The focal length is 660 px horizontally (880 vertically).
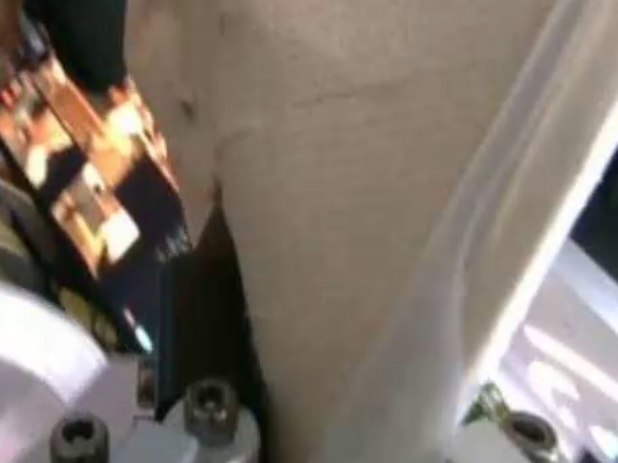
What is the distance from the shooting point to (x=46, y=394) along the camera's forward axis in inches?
13.77

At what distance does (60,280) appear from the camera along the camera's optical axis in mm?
1420

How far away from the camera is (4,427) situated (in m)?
0.324

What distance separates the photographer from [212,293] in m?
0.122

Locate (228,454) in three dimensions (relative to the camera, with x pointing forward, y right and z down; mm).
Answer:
(97, -12, 25)

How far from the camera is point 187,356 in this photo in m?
0.114

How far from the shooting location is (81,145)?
146.0cm

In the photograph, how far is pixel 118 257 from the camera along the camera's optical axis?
4.495 ft

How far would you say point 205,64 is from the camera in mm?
121

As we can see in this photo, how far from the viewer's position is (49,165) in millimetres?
1453
